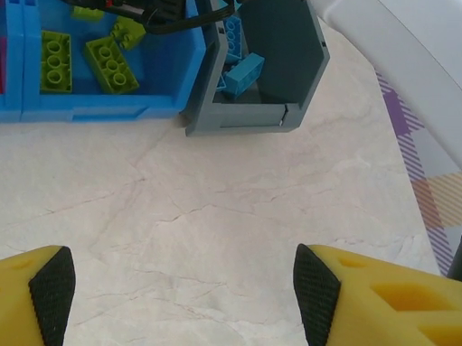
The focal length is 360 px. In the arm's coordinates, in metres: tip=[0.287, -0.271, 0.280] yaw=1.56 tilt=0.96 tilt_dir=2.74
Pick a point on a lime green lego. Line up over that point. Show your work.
Lime green lego: pixel (102, 54)
Going straight down, the gripper lands at: (37, 276)
Error right in the picture ~ 0.031 m
Error up in the picture ~ 0.221 m
Picture right, in the arm's axes = (cos(yaw), sin(yaw)) = (cos(1.56), sin(1.56)) = (0.011, 1.000)
Picture up, in the arm's axes = (-sin(yaw), cos(yaw)) = (-1.000, 0.011)
Move = error right * picture right + error up * picture up = 0.031 * (0.011, 1.000) + 0.221 * (-1.000, 0.011) = (-0.221, 0.033) m
Target = tip + move = (0.287, -0.271) + (-0.221, 0.033) = (0.066, -0.238) m
Length of the move = sqrt((-0.221)**2 + 0.033**2) = 0.223 m
Already lined up (within 0.02 m)? 0.223 >= 0.02, so no
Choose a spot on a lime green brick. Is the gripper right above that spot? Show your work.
Lime green brick: pixel (128, 32)
Going straight down, the gripper lands at: (37, 276)
Error right in the picture ~ 0.053 m
Error up in the picture ~ 0.248 m
Picture right, in the arm's axes = (cos(yaw), sin(yaw)) = (cos(1.56), sin(1.56)) = (0.011, 1.000)
Picture up, in the arm's axes = (-sin(yaw), cos(yaw)) = (-1.000, 0.011)
Move = error right * picture right + error up * picture up = 0.053 * (0.011, 1.000) + 0.248 * (-1.000, 0.011) = (-0.247, 0.056) m
Target = tip + move = (0.287, -0.271) + (-0.247, 0.056) = (0.040, -0.215) m
Length of the move = sqrt((-0.247)**2 + 0.056**2) = 0.253 m
Lined up (within 0.02 m)? 0.253 >= 0.02, so no
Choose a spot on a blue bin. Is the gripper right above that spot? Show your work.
Blue bin: pixel (165, 63)
Going straight down, the gripper lands at: (37, 276)
Error right in the picture ~ 0.088 m
Error up in the picture ~ 0.205 m
Picture right, in the arm's axes = (cos(yaw), sin(yaw)) = (cos(1.56), sin(1.56)) = (0.011, 1.000)
Picture up, in the arm's axes = (-sin(yaw), cos(yaw)) = (-1.000, 0.011)
Move = error right * picture right + error up * picture up = 0.088 * (0.011, 1.000) + 0.205 * (-1.000, 0.011) = (-0.204, 0.090) m
Target = tip + move = (0.287, -0.271) + (-0.204, 0.090) = (0.083, -0.181) m
Length of the move = sqrt((-0.204)**2 + 0.090**2) = 0.223 m
Lined up (within 0.02 m)? 0.223 >= 0.02, so no
